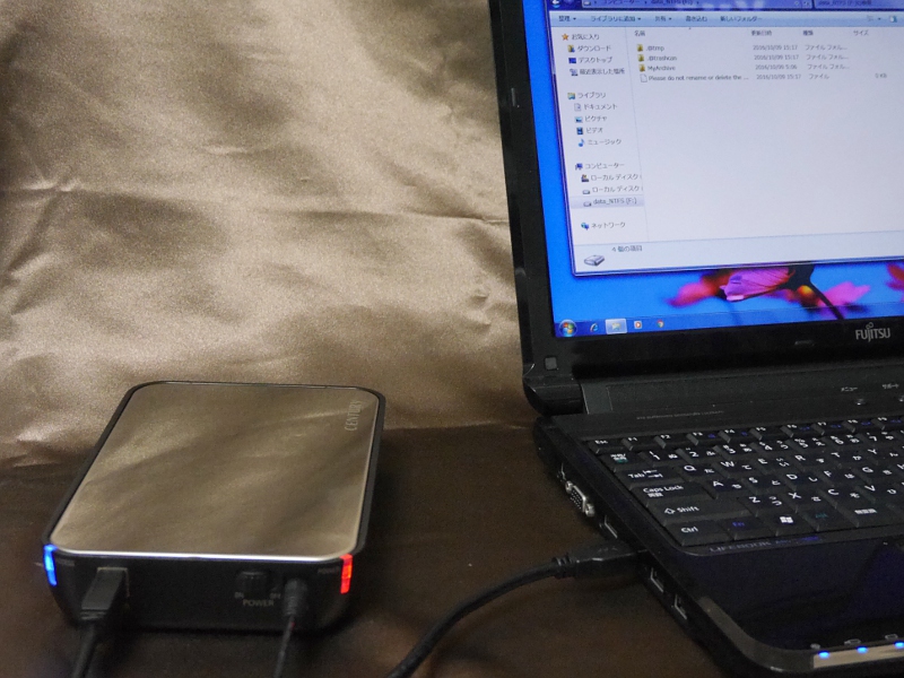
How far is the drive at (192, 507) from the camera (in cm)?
64.6
